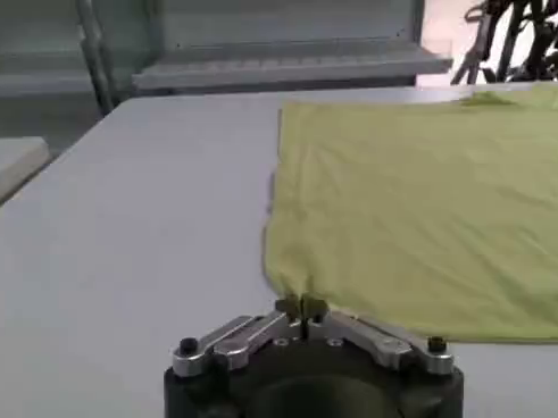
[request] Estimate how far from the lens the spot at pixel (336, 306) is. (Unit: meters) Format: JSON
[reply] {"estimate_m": 0.223}
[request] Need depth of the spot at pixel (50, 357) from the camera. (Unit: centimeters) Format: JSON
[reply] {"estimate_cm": 20.2}
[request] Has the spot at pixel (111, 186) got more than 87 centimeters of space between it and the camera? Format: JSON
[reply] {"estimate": false}
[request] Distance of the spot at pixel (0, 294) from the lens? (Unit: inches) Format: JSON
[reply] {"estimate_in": 9.6}
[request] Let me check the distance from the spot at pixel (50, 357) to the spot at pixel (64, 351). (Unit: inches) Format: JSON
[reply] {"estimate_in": 0.3}
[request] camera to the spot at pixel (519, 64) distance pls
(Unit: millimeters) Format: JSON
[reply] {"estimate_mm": 1193}
